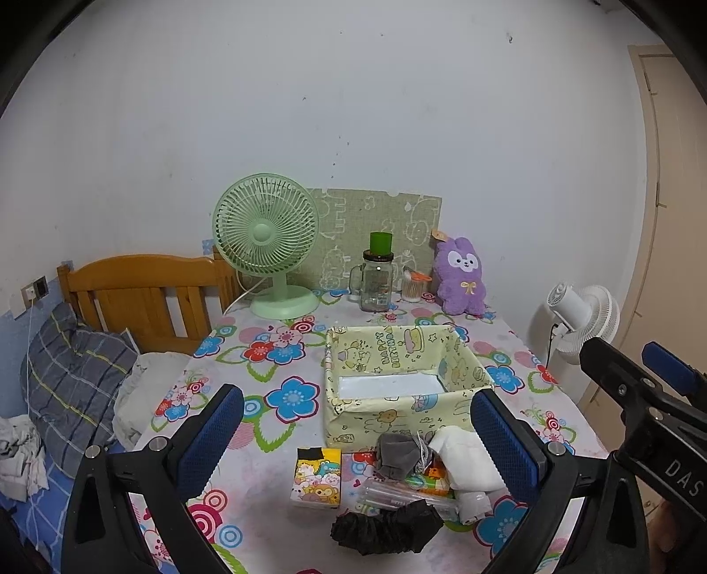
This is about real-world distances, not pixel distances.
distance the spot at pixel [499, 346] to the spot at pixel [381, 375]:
30cm
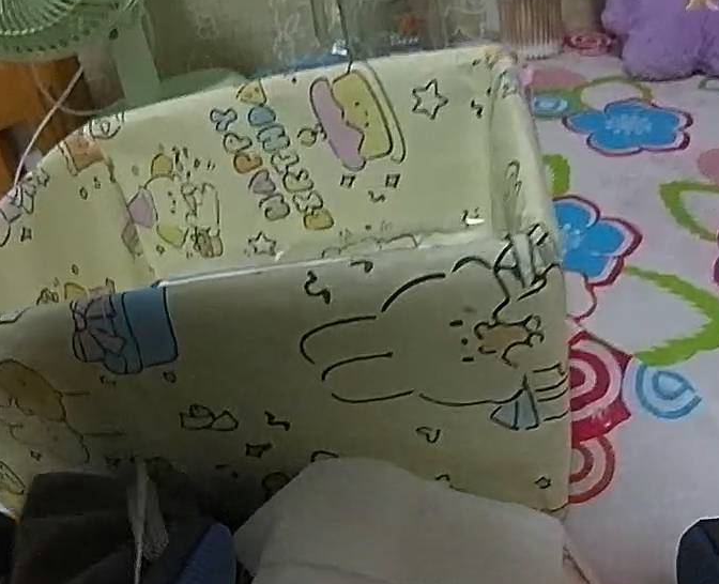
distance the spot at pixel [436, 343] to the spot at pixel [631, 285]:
16cm
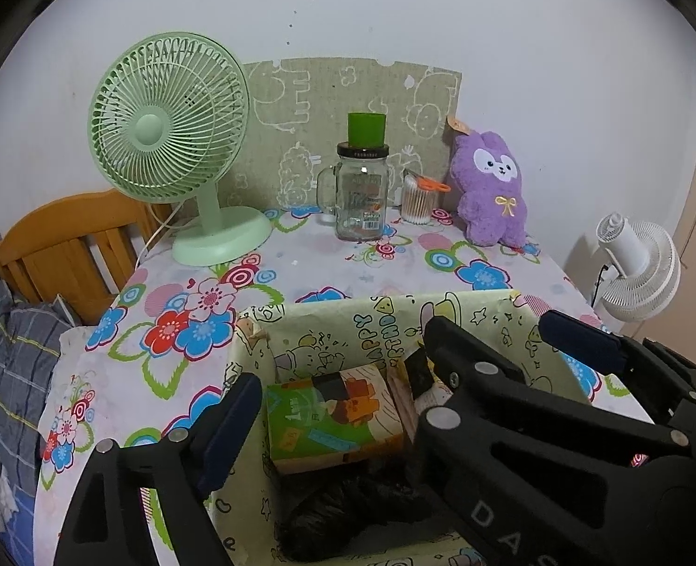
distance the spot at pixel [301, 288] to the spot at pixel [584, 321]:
38cm
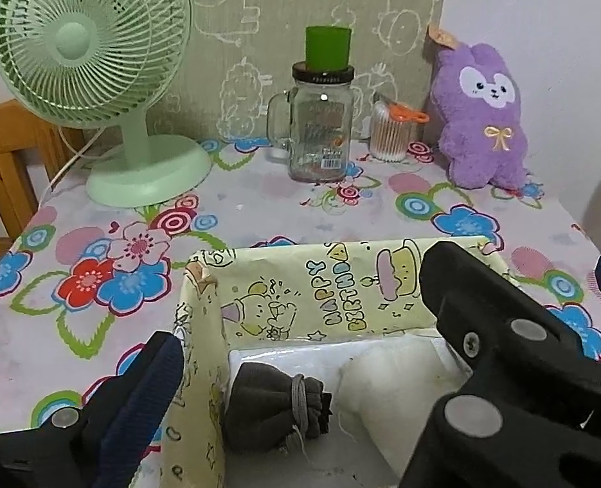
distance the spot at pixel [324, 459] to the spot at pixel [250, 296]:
11cm
